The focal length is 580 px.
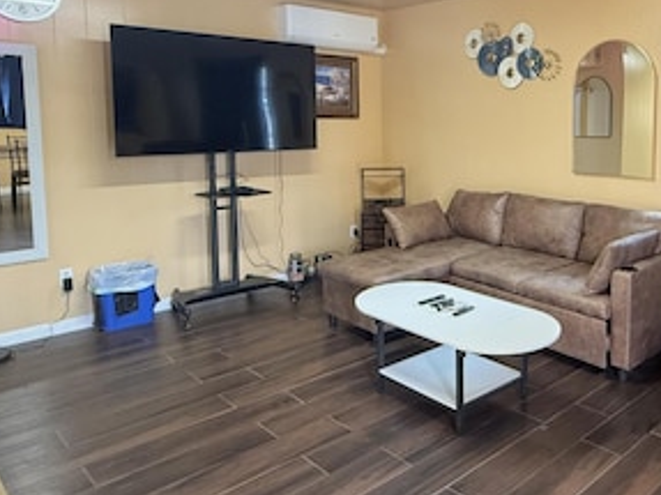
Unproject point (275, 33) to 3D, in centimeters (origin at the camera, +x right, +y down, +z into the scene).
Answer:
(-43, -182, 501)

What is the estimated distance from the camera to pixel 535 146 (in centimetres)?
429

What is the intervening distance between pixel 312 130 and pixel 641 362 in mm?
3129

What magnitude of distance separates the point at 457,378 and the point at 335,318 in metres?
1.63

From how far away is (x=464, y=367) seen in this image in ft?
9.67

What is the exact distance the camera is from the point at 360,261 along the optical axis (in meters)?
4.26

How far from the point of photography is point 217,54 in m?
4.53

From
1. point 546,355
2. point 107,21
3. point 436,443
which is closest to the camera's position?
point 436,443

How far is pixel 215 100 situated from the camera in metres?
4.57

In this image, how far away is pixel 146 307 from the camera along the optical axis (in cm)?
472

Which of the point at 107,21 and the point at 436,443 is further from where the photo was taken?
the point at 107,21

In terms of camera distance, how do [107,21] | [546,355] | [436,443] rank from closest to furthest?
1. [436,443]
2. [546,355]
3. [107,21]

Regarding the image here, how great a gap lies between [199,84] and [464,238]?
2.32 metres

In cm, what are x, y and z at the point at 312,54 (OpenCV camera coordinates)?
(-12, -162, 487)

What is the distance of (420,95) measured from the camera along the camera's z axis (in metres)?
5.31

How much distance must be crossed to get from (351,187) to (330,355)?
2.33 meters

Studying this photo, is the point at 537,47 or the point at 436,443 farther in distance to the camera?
the point at 537,47

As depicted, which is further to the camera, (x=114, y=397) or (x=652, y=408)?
(x=114, y=397)

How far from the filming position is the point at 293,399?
3316mm

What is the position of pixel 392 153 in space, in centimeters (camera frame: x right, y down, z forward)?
(65, -96, 582)

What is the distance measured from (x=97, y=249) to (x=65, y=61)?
1312mm

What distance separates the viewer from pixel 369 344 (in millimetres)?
3949

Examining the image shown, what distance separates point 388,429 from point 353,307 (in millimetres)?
1248
